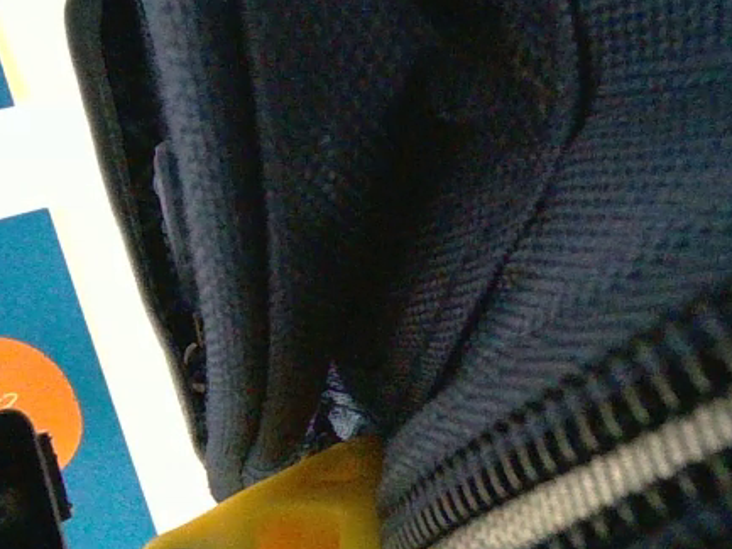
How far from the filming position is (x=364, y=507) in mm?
72

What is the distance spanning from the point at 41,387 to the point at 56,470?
56.9cm

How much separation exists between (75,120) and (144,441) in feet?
1.12

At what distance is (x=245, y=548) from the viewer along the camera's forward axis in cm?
6.7

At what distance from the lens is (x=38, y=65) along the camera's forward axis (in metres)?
0.69

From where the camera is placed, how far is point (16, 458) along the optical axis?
0.516 feet

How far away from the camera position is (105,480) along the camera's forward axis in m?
0.69

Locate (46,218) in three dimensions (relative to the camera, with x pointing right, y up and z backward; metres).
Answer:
(-0.322, 0.057, -0.686)

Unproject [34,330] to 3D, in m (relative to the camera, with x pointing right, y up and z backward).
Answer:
(-0.328, -0.055, -0.679)

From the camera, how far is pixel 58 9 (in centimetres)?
69.4

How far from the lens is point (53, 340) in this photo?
0.68 meters

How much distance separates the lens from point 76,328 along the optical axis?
69.2cm

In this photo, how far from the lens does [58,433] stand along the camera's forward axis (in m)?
0.68

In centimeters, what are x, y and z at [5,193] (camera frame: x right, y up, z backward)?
(-35.8, 8.1, -67.6)
